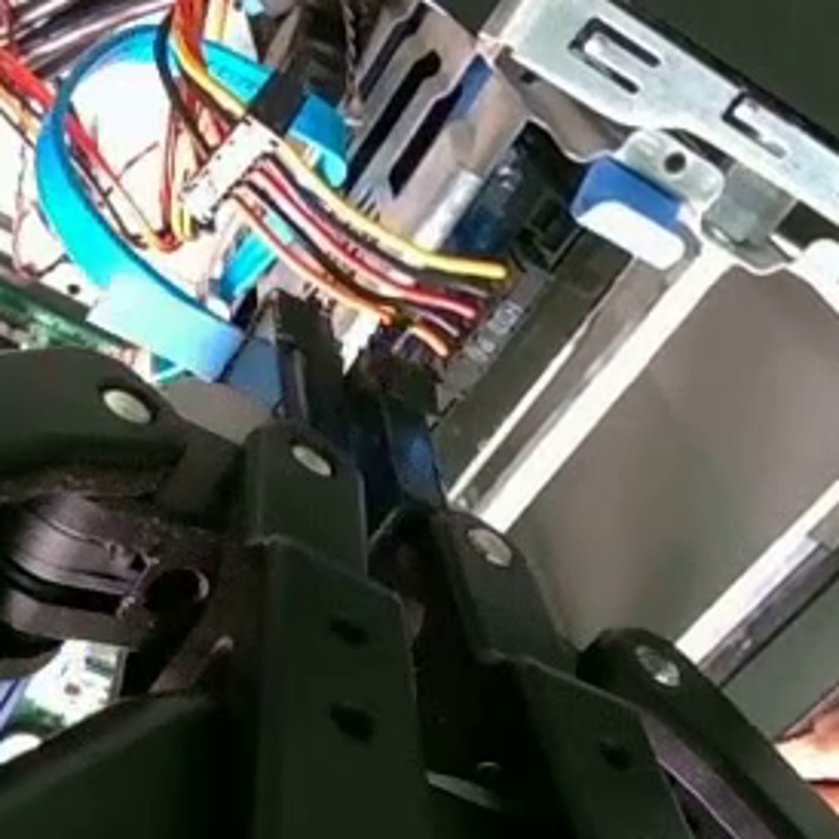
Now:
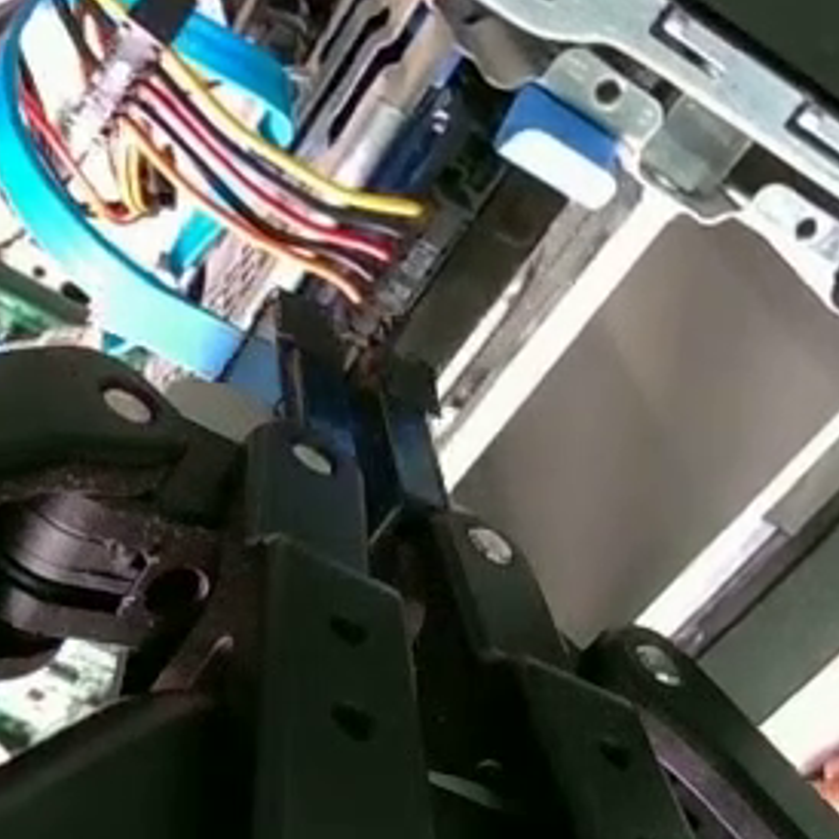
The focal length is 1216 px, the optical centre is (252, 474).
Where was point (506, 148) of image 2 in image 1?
[585, 217]
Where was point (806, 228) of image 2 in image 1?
out of view
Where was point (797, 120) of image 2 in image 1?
out of view
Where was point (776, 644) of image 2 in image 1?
[818, 647]
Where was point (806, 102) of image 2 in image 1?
out of view
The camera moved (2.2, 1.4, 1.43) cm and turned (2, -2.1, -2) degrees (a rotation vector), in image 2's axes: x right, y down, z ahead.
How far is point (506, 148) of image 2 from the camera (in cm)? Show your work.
Same point in image 1: (585, 217)
Lens distortion: small
Without the rotation = (585, 217) rotated by (-2, 2.1, 2) degrees = (639, 271)
Shift in x = 639 - 506 = 133 px
Pixels from centre = 639 - 252 = 387 px
Depth = (focal length * move right - pixels from centre * move ahead) / shift = (1216 * 2.2 - 387 * 1.43) / 133 = (2675.2 - 553.41) / 133 = 2121.79 / 133 = 16.0 cm
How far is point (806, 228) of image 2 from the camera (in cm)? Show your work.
Same point in image 1: out of view, so can't triangulate
Depth by eye: about 16.9 cm
